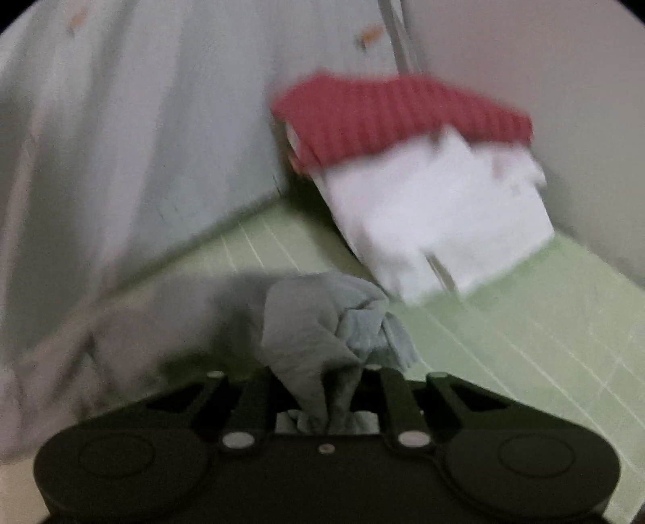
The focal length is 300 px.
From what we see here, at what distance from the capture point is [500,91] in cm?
30.4

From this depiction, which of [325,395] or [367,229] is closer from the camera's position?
[325,395]

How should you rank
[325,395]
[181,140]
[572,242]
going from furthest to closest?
[181,140], [572,242], [325,395]

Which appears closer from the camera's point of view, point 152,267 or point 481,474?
point 481,474

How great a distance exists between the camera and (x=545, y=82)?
23.3 cm

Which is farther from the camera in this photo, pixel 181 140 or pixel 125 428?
pixel 181 140

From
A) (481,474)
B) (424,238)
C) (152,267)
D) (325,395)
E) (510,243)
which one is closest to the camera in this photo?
(481,474)

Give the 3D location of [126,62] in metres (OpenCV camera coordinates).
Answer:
(-0.273, -0.291, 0.252)

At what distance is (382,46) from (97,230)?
1.799 ft

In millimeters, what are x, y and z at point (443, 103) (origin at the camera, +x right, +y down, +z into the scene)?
(103, -160, 227)

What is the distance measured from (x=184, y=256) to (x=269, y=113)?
27.7 centimetres

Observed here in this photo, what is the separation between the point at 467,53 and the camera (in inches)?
12.29

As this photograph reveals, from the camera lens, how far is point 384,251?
21.5 centimetres

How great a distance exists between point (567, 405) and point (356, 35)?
0.54 m

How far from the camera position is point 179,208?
1.400 feet

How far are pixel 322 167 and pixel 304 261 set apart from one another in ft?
0.51

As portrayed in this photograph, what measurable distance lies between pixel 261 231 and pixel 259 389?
16.72 inches

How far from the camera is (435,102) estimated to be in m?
0.23

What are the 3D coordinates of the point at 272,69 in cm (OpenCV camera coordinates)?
(-8.3, -30.2, 35.1)

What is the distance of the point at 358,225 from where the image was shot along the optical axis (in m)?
0.24

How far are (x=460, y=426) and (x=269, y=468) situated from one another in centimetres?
4.3

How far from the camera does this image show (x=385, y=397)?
0.08 m

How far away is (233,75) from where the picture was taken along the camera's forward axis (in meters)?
0.34
